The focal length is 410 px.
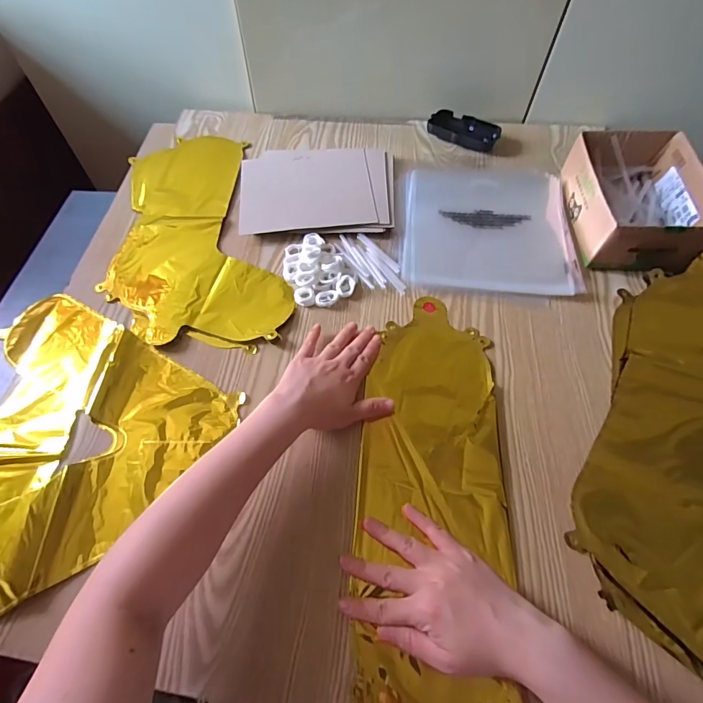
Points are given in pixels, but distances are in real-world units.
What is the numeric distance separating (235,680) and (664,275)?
0.621 m

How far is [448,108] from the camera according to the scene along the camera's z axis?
0.709 meters

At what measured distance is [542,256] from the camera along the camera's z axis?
1.848 feet

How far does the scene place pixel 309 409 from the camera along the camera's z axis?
0.393 metres

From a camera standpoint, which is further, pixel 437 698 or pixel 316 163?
pixel 316 163

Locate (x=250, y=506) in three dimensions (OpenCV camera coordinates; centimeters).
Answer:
(-10.1, 15.1, 39.5)

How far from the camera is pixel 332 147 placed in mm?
688

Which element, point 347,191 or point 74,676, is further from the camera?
point 347,191

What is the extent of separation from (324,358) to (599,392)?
0.966ft

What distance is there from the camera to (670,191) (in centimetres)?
58.6

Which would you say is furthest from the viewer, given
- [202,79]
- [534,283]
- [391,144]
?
[202,79]

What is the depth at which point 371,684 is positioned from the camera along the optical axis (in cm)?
33.0

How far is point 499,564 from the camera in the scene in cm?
38.1

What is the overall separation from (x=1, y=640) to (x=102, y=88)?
0.961 metres

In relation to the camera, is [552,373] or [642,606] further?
[552,373]

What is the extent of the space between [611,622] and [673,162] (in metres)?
0.570

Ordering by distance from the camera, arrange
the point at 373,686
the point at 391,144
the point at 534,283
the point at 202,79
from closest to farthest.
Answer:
the point at 373,686
the point at 534,283
the point at 391,144
the point at 202,79

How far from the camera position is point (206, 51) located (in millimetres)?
780

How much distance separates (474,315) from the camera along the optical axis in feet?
1.702

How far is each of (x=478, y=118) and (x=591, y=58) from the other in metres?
0.162

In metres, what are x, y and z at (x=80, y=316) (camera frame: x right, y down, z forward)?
(-0.352, -0.045, 0.499)

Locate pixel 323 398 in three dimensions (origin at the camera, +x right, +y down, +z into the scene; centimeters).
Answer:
(-3.0, 4.6, 40.6)

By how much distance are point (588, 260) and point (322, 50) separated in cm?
50.7
